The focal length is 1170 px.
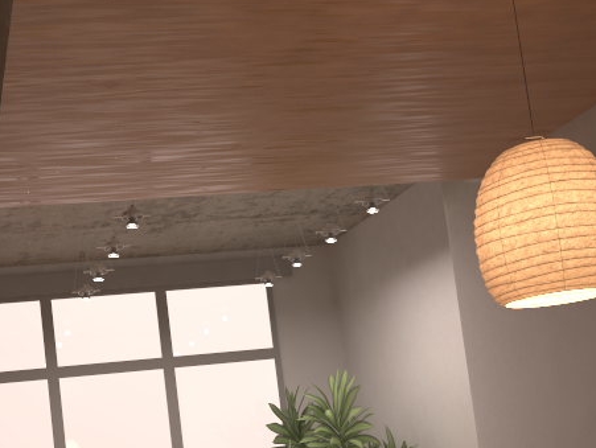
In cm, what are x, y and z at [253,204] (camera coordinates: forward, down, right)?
(888, -15, -34)

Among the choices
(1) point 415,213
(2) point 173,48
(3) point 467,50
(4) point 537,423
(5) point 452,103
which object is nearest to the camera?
(2) point 173,48

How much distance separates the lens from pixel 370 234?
9.86 metres

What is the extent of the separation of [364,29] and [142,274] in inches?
254

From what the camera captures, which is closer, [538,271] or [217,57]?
[538,271]

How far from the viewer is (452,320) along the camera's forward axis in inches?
332

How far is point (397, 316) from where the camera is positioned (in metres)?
9.40

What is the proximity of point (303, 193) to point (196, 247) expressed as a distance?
68.6 inches

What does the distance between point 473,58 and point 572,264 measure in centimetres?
145

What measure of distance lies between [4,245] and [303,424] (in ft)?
9.65

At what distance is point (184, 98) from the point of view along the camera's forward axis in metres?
4.44

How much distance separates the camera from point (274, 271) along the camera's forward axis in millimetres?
10567

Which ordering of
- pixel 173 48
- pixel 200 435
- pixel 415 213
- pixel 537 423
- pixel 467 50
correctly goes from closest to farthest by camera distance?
pixel 173 48 < pixel 467 50 < pixel 537 423 < pixel 415 213 < pixel 200 435

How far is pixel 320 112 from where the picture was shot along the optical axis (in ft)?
16.0

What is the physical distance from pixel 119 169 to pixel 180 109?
81 centimetres

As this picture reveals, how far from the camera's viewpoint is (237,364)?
10.3 meters

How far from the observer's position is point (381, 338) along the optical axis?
974 centimetres

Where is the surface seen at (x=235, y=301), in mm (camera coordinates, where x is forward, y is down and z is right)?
(10439, 697, -556)

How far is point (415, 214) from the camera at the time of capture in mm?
8965

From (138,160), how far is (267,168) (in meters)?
0.71

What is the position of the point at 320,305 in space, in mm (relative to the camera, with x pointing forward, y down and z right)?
(10667, 747, 202)

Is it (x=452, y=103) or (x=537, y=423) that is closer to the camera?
(x=452, y=103)

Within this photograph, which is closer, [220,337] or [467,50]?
[467,50]
